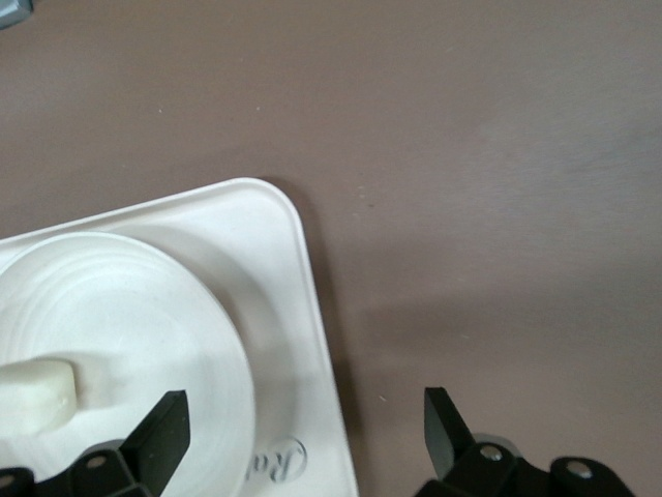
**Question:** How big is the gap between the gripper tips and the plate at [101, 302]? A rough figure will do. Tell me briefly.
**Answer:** Around 171 mm, I'd say.

